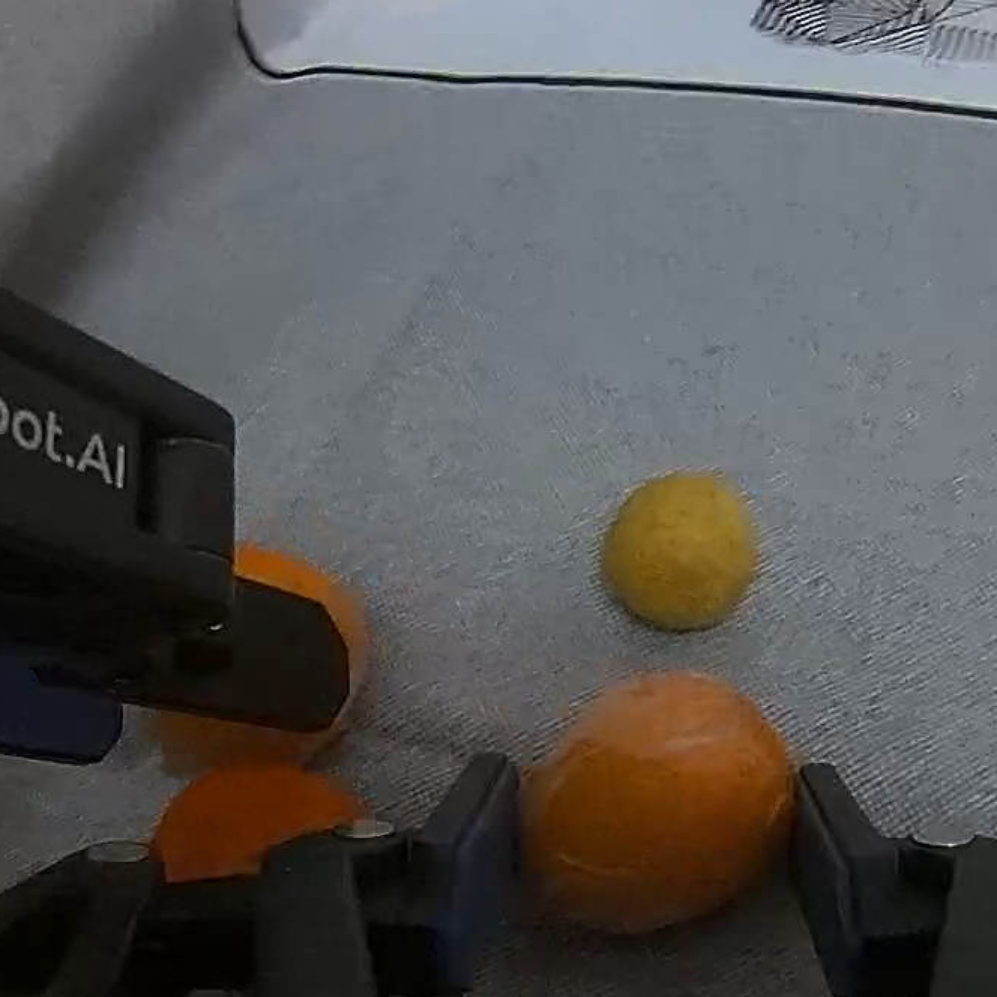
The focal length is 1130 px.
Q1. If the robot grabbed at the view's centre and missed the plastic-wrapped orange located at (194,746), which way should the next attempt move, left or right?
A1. left

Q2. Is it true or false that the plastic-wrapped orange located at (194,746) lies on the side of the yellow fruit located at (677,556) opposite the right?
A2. true

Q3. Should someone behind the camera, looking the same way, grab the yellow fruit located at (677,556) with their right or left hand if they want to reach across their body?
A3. left

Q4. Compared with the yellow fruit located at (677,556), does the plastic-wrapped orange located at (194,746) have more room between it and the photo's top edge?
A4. yes

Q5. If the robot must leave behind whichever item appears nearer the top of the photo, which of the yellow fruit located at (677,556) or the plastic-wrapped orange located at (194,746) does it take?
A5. the plastic-wrapped orange

